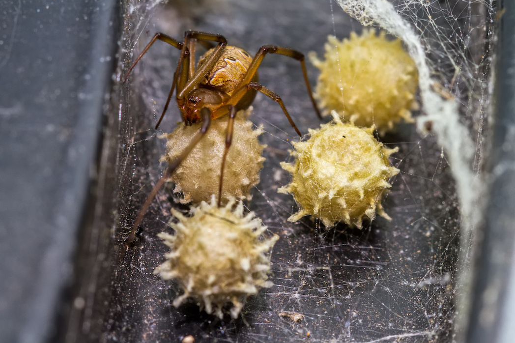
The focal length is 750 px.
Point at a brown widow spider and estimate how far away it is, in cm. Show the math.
Location: (214, 91)
Edges: (126, 241), (265, 44)
Size in the image = √((265 − 126)² + (241 − 44)²) = 241 px
Physical size ≈ 2.7 cm
Depth = focal length × physical size ÷ size in the image = 750 × 2.7 ÷ 241 = 8.4 cm
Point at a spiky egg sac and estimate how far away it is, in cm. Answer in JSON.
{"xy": [217, 256], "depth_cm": 6.6}
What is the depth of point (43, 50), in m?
0.067
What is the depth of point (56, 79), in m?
0.065
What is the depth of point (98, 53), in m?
0.066
